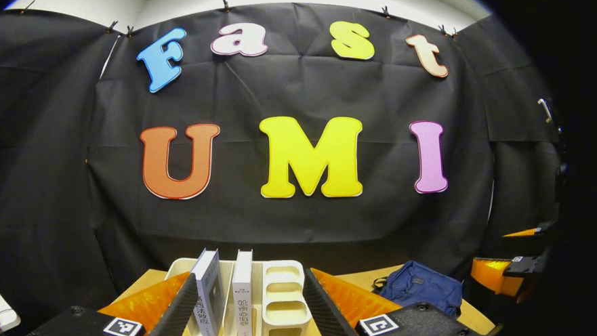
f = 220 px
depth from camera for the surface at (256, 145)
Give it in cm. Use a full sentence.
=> The distance between the lens and the surface at (256, 145) is 65.0 cm.
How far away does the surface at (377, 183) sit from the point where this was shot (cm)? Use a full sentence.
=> In this image, the depth of the surface at (377, 183) is roughly 68.1 cm.
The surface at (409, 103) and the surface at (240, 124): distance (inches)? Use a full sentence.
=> distance from the surface at (409, 103) to the surface at (240, 124) is roughly 24.3 in
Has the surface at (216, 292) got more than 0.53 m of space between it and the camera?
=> nope
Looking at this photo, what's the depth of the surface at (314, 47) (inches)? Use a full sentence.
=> The camera is separated from the surface at (314, 47) by 26.7 in.
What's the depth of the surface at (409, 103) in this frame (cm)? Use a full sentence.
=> The distance between the lens and the surface at (409, 103) is 69.8 cm.
